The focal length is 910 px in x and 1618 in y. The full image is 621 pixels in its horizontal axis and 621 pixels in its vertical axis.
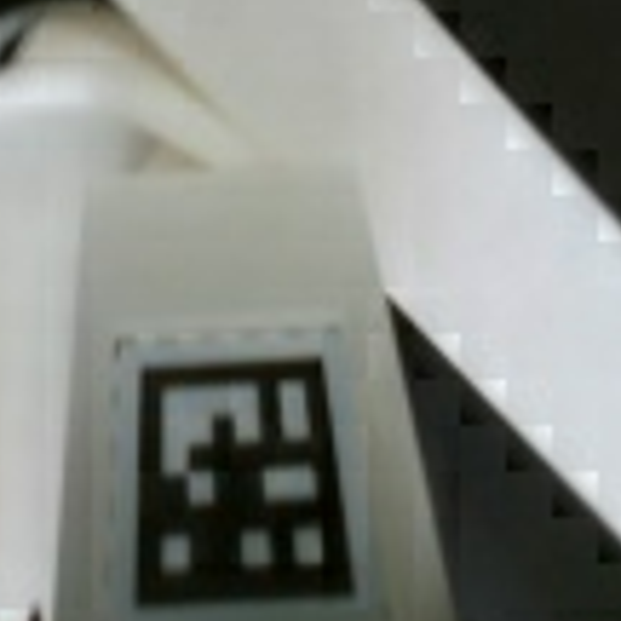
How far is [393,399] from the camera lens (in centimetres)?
8.5

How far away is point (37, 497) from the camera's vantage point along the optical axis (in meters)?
0.148

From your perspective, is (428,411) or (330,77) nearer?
(330,77)

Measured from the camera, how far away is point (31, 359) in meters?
0.143

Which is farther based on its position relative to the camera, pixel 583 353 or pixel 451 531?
pixel 451 531

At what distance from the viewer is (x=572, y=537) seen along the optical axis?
0.558ft

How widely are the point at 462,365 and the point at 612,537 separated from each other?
0.188 ft

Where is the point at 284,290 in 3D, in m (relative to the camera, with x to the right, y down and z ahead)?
(-0.003, -0.001, 0.091)

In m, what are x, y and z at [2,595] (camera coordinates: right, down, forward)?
(-0.052, 0.027, 0.151)

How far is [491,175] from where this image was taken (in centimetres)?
12.2

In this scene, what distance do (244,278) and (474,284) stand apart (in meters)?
0.044

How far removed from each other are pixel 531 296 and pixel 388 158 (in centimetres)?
2.3

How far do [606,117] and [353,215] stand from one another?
0.059 meters

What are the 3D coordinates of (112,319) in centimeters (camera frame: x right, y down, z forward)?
(-2.0, 0.1, 8.9)

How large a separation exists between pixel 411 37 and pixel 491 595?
0.244ft

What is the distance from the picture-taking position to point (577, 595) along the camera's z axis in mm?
173

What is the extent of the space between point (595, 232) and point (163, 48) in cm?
5.9

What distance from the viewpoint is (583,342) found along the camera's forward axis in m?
0.129

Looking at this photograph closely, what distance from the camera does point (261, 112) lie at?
0.381 feet

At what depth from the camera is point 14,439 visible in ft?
0.478
